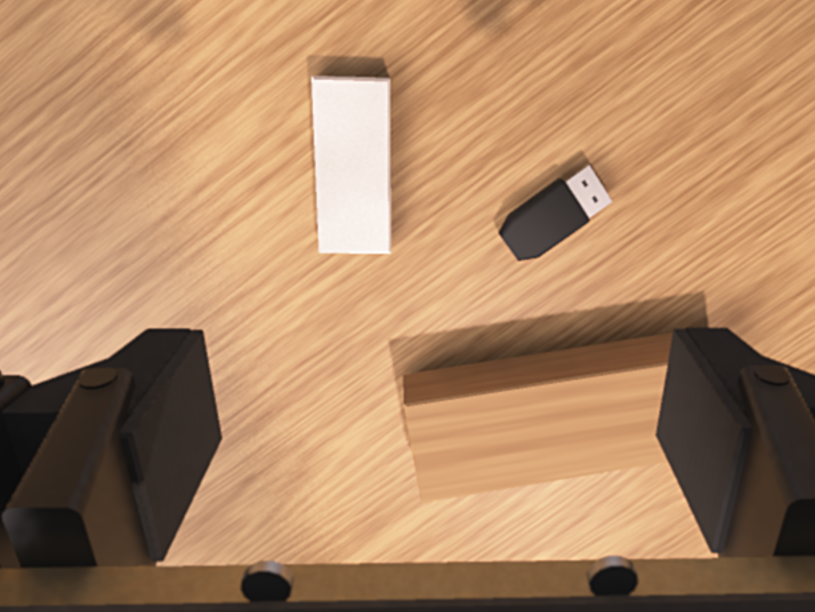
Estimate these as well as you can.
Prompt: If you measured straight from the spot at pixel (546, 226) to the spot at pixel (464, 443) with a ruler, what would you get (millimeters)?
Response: 74

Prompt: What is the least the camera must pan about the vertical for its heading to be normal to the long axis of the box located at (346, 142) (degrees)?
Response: 90

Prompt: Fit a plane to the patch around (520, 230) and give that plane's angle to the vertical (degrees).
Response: 84

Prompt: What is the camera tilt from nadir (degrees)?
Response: 21

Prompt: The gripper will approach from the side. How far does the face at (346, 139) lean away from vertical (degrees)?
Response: 90

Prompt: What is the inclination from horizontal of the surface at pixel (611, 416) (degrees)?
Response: 0

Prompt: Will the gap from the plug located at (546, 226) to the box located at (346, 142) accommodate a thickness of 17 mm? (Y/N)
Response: Y

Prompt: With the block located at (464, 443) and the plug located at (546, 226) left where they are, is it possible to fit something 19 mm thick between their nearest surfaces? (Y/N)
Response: Y

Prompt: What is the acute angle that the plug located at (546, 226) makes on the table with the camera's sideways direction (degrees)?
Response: 37

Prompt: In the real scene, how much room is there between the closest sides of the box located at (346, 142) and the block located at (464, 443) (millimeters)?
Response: 45

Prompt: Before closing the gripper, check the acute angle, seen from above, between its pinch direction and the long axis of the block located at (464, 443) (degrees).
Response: 8

